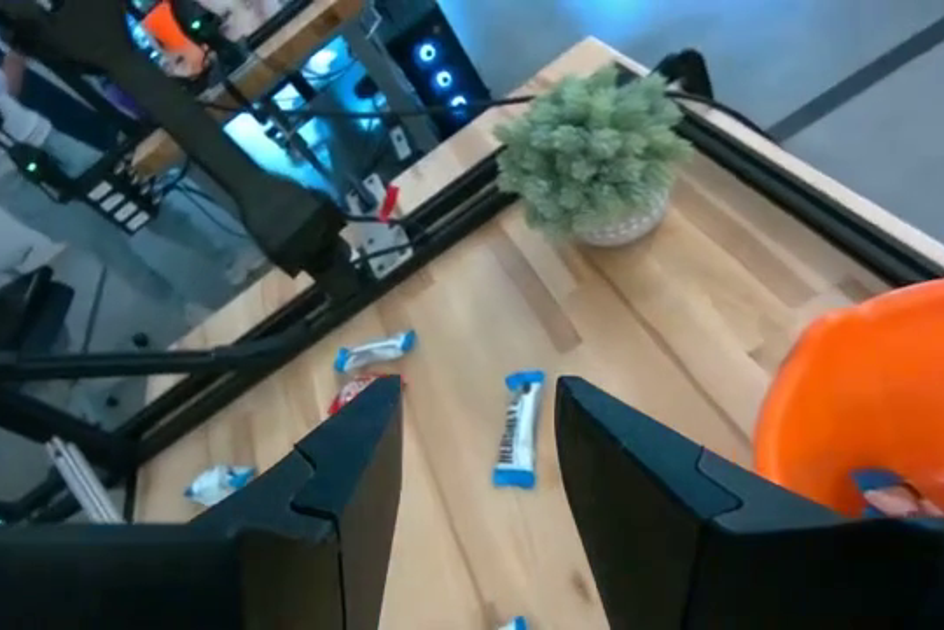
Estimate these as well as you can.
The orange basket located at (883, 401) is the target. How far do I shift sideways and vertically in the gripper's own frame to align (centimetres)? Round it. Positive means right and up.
[20, -8]
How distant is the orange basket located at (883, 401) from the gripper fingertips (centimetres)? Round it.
26
